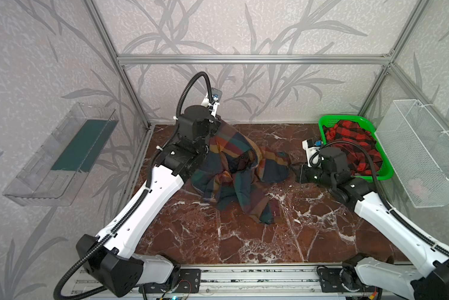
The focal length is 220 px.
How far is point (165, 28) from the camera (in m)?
0.891
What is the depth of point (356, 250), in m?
0.828
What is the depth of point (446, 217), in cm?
74.3
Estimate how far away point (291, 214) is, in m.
0.912
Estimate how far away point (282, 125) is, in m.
1.246
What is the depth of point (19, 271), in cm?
57.0
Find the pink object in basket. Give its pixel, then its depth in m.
(416, 186), 0.756 m
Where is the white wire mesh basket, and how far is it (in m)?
(423, 168), 0.807 m
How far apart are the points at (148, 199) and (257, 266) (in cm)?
54.7
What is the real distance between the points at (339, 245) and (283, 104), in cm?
71.9
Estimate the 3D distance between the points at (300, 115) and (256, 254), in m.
0.777
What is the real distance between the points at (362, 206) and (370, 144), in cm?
62.1
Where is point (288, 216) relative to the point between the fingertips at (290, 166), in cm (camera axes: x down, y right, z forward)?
21.8, 1.3, 10.2
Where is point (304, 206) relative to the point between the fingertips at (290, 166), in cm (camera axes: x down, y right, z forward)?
18.7, 8.8, 13.4
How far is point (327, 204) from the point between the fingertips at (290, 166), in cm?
29.2
